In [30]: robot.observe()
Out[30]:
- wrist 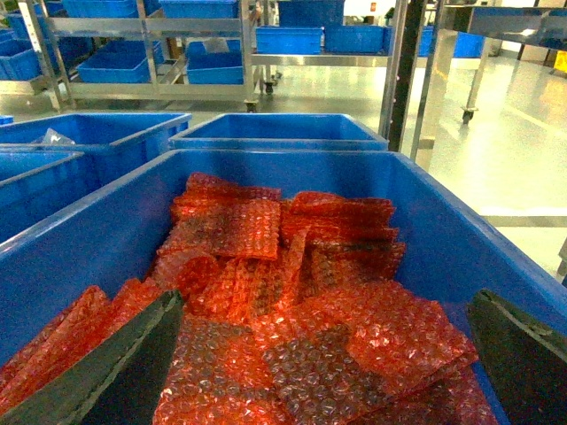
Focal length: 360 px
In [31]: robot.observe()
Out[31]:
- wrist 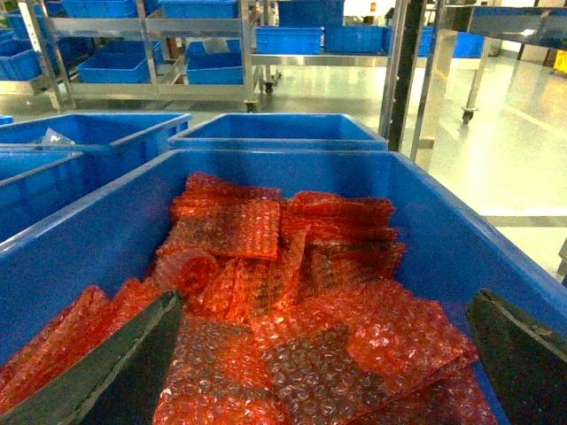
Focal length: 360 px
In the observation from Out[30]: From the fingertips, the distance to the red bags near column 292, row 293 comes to 0.219 m.
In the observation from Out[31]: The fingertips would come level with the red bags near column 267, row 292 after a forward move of 0.182 m.
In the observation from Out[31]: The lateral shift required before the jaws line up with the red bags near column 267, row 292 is 0.032 m to the left.
